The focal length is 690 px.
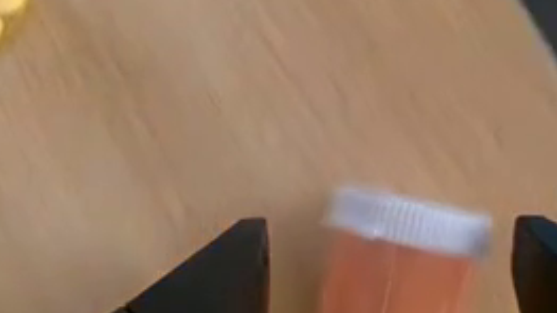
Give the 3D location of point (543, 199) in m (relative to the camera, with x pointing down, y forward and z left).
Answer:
(0.008, 0.127, -0.050)

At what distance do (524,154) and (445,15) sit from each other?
31 millimetres

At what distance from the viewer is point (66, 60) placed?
0.136 meters

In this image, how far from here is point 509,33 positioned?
13.0 centimetres

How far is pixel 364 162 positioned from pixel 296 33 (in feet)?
0.093

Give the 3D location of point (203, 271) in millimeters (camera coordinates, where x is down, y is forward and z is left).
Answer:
(14, 86, 9)

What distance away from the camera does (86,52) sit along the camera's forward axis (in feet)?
0.445

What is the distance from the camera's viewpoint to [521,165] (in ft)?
0.419

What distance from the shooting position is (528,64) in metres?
0.129

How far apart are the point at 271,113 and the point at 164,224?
29 millimetres

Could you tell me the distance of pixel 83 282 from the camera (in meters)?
0.131

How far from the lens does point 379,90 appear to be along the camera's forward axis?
0.131 metres

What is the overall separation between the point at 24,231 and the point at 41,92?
0.026 m

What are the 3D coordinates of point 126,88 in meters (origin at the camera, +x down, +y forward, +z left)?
(-0.013, 0.134, 0.029)

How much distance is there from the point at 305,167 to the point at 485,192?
3.4 cm

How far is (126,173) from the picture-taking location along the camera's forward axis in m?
0.133

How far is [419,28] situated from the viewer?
0.431 feet
